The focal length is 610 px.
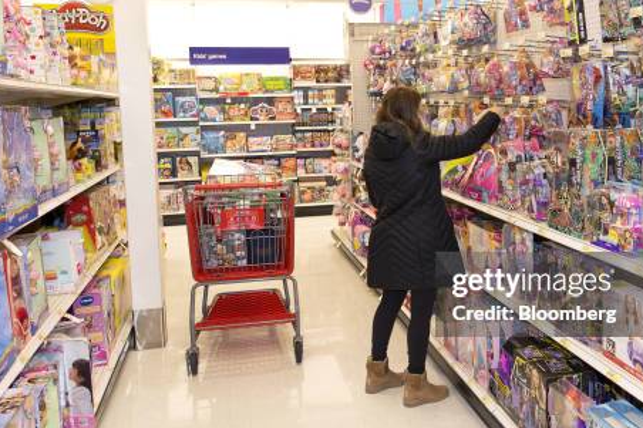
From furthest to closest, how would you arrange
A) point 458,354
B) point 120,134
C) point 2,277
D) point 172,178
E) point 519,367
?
point 172,178 > point 120,134 > point 458,354 > point 519,367 > point 2,277

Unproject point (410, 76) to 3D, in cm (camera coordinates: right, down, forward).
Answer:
(65, -101, 440)

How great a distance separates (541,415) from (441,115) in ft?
6.46

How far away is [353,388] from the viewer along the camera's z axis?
3.39 meters

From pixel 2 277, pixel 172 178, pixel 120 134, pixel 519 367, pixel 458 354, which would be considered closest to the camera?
pixel 2 277

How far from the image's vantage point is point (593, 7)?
7.78ft

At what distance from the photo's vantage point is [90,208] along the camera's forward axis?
3410 millimetres

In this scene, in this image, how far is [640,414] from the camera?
6.40ft

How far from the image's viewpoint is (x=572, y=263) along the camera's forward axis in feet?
7.59

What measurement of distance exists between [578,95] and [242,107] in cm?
726

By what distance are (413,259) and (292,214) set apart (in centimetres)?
100

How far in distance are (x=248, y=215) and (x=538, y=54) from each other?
1843mm

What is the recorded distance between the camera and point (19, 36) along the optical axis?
2.25 metres

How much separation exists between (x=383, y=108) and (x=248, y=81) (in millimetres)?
6418

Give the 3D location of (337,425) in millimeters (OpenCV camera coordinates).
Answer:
(82, 1035, 3012)

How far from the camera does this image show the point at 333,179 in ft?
31.0

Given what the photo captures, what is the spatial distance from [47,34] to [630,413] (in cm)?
284

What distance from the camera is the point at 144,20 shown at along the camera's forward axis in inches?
151

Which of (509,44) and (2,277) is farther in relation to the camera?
(509,44)

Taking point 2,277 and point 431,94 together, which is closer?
point 2,277

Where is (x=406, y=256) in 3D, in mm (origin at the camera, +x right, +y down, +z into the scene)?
(412, 206, 2947)

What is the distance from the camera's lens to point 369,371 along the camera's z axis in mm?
3314

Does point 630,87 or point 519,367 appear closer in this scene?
point 630,87
